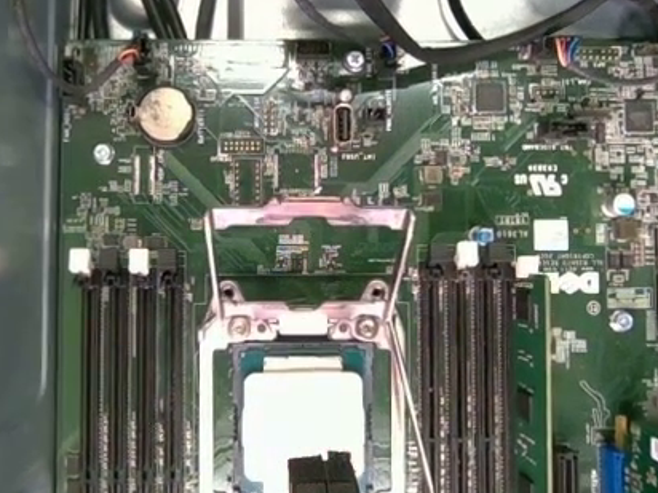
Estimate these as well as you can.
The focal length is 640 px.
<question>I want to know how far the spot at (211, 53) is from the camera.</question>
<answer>0.236 m</answer>
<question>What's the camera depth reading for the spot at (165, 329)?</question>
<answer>0.229 m</answer>
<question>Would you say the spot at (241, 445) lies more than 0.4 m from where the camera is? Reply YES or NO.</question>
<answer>NO</answer>
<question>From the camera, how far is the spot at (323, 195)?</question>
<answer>0.238 m</answer>
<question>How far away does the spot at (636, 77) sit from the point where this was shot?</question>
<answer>0.250 m</answer>
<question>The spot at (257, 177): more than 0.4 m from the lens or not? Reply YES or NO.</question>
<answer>NO</answer>
